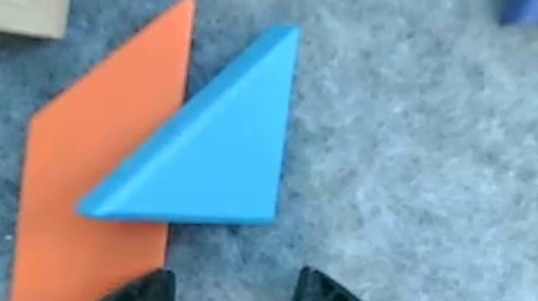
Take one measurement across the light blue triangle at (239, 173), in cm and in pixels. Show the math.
Actual size ≈ 2.4 cm
Opposite edges: (180, 110), (275, 212)
Size in pixels = √((275 - 180)² + (212 - 110)²) = 139 px
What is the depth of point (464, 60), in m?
0.12
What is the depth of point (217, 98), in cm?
11.0
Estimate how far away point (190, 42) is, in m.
0.12
